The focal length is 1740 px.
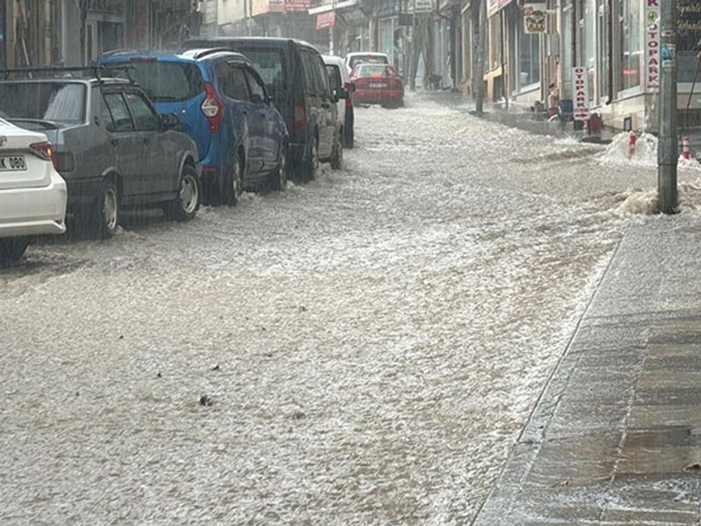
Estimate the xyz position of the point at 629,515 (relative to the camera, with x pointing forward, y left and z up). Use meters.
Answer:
(5.51, -0.88, -0.80)

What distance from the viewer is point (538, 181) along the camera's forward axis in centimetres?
2215

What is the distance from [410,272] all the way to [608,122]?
25.7 meters

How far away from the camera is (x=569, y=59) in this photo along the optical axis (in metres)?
45.7

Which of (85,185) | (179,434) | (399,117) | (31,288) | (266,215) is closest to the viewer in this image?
(179,434)

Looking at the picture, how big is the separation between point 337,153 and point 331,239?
32.2ft

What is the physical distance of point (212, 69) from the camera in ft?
60.3

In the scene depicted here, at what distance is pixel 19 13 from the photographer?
100 ft

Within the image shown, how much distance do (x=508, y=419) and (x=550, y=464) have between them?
105 centimetres

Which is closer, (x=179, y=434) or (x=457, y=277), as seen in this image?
(x=179, y=434)

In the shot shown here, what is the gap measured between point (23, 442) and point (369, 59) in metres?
47.6

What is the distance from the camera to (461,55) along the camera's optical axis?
237 feet

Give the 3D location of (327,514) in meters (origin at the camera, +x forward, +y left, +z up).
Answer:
(5.83, 0.08, -0.84)

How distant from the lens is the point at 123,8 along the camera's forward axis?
134 feet

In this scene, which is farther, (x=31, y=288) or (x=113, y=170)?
(x=113, y=170)

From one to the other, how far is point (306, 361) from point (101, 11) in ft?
99.9

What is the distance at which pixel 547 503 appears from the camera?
5.71m

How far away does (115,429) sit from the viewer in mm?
7305

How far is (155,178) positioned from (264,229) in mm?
1116

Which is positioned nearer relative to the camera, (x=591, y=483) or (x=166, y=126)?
(x=591, y=483)

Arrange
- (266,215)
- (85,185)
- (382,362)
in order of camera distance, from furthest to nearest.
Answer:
1. (266,215)
2. (85,185)
3. (382,362)

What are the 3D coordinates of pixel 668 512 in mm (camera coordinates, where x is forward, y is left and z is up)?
(5513, -1010, -792)

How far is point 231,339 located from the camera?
9746 millimetres
